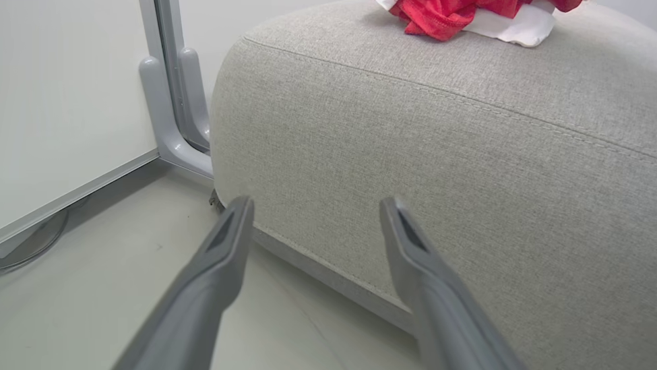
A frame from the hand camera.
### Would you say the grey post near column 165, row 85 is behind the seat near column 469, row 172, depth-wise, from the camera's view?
Yes

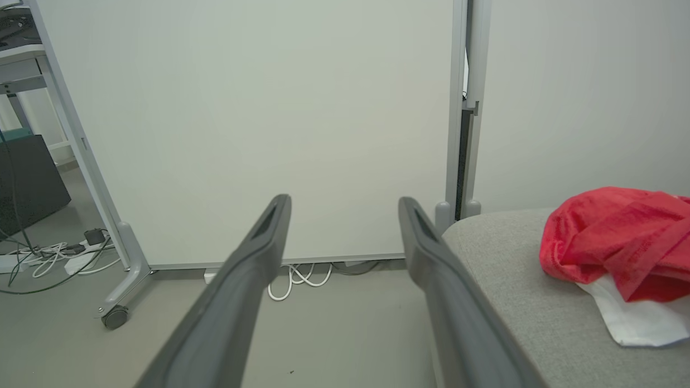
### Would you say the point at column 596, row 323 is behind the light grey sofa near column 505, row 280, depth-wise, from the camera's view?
No

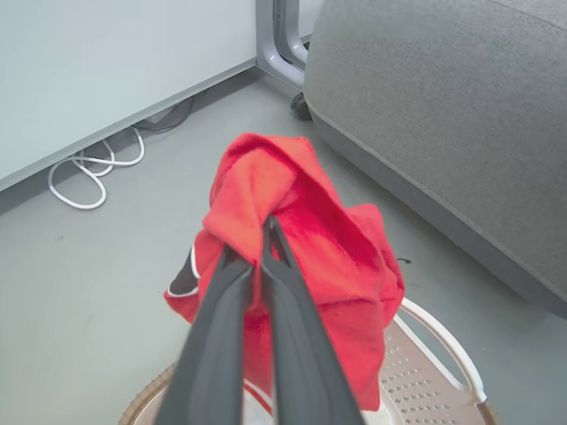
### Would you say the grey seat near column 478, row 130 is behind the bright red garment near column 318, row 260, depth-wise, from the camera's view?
Yes

